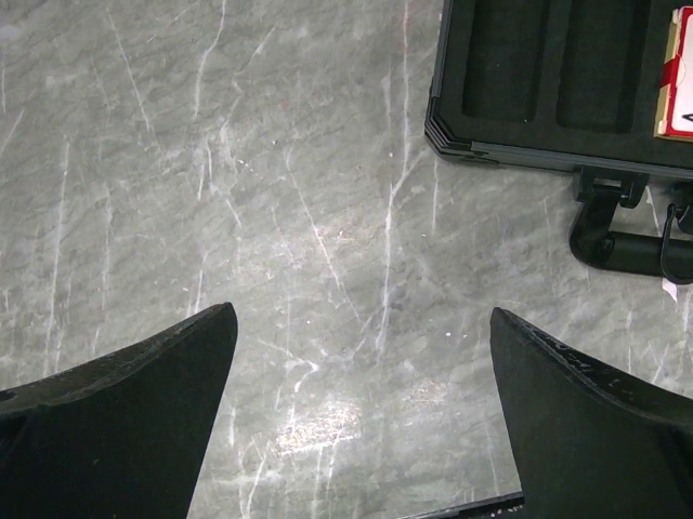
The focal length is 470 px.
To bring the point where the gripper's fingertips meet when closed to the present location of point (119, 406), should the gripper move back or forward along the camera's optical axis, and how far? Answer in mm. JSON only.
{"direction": "back", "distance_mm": 63}

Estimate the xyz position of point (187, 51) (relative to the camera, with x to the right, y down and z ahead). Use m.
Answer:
(-0.107, -0.142, 0.326)

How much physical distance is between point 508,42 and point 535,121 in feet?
0.18

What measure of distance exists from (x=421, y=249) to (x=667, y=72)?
168mm

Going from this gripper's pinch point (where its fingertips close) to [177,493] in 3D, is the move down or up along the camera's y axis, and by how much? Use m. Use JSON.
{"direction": "down", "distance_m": 0.036}

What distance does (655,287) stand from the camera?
0.29 m

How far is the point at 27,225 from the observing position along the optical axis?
1.140 feet

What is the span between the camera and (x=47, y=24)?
0.34m

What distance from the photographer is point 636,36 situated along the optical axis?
0.24m

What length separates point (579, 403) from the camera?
0.08 meters

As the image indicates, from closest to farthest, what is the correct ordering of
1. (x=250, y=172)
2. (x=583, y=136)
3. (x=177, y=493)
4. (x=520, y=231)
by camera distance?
1. (x=177, y=493)
2. (x=583, y=136)
3. (x=520, y=231)
4. (x=250, y=172)

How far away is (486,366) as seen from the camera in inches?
12.15

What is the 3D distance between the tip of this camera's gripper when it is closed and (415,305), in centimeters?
17.0

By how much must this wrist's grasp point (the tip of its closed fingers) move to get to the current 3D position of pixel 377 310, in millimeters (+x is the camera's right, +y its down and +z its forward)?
(17, 16, 168)

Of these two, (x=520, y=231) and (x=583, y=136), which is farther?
(x=520, y=231)

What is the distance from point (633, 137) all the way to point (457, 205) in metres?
0.11

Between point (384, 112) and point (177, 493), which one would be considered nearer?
point (177, 493)

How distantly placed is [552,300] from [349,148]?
6.66 inches

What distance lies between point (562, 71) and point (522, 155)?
0.189ft

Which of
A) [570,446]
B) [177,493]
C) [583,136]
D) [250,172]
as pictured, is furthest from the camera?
[250,172]

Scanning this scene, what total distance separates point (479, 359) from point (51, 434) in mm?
277

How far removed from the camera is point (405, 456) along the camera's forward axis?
319 millimetres

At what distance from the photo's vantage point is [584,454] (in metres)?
0.08

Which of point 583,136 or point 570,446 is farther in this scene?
point 583,136

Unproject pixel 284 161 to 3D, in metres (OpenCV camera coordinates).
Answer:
(-0.041, -0.066, 0.321)

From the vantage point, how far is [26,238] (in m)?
0.35

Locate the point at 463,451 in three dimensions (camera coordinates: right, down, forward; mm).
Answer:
(81, 132, 313)
